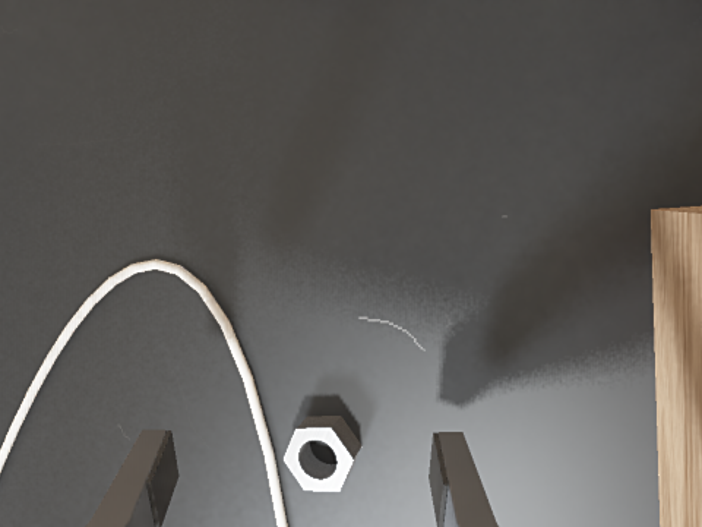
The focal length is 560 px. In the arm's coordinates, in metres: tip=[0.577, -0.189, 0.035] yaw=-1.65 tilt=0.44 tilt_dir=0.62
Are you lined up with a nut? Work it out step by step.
Nut: pixel (310, 464)
Where the gripper would land: (340, 408)
Gap right in the picture ≈ -0.008 m
Gap up in the picture ≈ -0.018 m
Picture right, in the arm's axes = (cos(yaw), sin(yaw)) = (cos(-1.65), sin(-1.65)) = (-0.079, -0.997)
Picture up, in the arm's axes = (-sin(yaw), cos(yaw)) = (0.997, -0.079)
Move = gap right × picture right + gap up × picture up = -0.008 × (-0.079, -0.997) + (-0.018) × (0.997, -0.079) = (-0.017, 0.009) m
New position = tip + move = (0.577, -0.189) + (-0.017, 0.009) = (0.560, -0.180) m
Distance to move = √((-0.017)² + 0.009²) = 0.019 m
Lined up (within 0.02 m)? 0.019 < 0.02, so yes
